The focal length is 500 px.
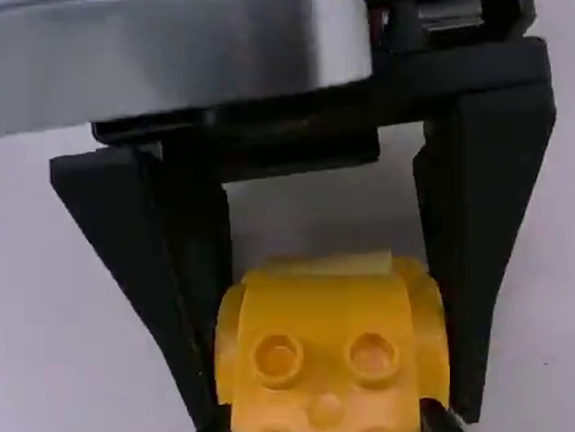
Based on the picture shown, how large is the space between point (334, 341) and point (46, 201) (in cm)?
13.9

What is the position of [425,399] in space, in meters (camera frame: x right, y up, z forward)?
(0.025, -0.034, 0.088)

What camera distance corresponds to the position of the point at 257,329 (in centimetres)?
9.0

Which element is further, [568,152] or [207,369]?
[568,152]

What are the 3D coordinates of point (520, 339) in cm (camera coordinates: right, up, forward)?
(6.5, -3.4, 13.1)

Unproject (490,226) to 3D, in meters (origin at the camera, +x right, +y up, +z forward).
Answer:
(0.041, -0.002, 0.097)

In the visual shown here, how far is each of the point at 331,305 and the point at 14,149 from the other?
0.163 metres

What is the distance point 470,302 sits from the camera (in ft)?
0.339

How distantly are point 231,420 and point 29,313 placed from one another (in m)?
0.107

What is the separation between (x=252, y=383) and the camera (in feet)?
0.275

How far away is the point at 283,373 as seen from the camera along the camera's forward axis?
8.5 cm

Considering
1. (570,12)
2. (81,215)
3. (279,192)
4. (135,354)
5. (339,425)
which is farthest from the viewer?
(570,12)

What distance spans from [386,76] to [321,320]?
1.82 inches

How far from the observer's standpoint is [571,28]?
0.187 meters

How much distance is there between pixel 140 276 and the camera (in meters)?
0.108

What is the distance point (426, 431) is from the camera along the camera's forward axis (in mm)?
77

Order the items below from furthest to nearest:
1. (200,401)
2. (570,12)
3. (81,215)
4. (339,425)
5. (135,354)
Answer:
1. (570,12)
2. (135,354)
3. (200,401)
4. (81,215)
5. (339,425)

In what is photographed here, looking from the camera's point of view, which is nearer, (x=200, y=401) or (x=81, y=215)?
(x=81, y=215)

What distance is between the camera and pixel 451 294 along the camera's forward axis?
0.106 metres

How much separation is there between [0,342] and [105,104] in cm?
13.6

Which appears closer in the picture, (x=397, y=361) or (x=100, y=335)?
(x=397, y=361)

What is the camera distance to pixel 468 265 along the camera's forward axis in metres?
0.100

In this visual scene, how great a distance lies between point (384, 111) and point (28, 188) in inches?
5.76
